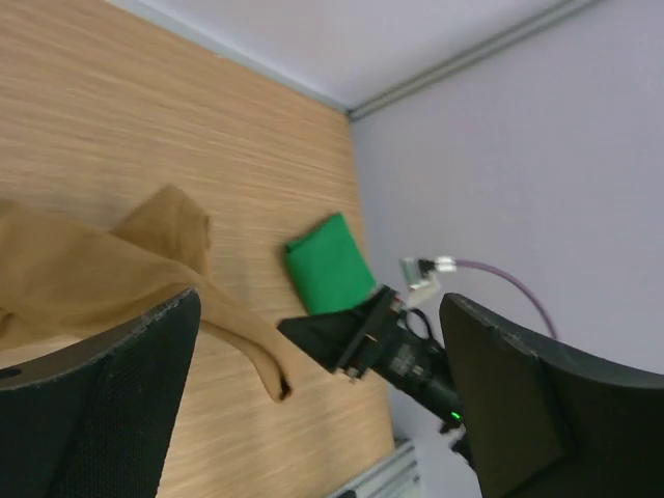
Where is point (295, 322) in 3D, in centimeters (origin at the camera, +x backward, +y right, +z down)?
(-41.4, -3.8, 7.2)

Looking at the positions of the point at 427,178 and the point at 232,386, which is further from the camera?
the point at 427,178

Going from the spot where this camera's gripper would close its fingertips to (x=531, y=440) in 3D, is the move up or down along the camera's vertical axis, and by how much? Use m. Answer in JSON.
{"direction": "down", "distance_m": 0.022}

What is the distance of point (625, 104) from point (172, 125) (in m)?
0.675

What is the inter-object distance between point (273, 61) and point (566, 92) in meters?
0.506

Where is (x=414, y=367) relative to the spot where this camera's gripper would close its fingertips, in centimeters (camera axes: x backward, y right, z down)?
(-25.4, 8.4, 9.7)

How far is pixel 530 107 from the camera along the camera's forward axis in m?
0.711

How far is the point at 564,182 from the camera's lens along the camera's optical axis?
0.673 metres

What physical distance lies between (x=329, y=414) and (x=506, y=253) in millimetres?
418

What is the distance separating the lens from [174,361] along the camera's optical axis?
0.399ft

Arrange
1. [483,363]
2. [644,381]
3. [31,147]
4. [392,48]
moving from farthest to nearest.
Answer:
[392,48], [31,147], [483,363], [644,381]

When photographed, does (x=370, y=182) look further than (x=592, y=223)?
Yes

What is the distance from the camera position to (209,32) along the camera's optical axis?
0.625 metres

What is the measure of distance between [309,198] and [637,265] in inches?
20.93

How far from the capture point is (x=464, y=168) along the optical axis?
2.570 feet

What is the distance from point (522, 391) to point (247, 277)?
53.3 centimetres

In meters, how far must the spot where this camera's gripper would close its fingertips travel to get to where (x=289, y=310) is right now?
0.511

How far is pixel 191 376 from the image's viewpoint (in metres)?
0.498

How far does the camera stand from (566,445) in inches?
2.87

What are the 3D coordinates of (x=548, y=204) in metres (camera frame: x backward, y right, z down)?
(-0.687, 0.366, -0.079)

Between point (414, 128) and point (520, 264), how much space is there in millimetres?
353

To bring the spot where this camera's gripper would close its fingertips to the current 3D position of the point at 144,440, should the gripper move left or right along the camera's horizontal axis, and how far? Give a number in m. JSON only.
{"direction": "left", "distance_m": 0.044}

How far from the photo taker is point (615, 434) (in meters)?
0.061

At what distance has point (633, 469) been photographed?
0.201 feet

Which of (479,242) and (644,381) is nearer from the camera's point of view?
(644,381)

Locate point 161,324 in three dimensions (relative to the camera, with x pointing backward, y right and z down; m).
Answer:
(-0.113, -0.048, 0.020)

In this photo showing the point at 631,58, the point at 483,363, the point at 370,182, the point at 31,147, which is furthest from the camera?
the point at 370,182
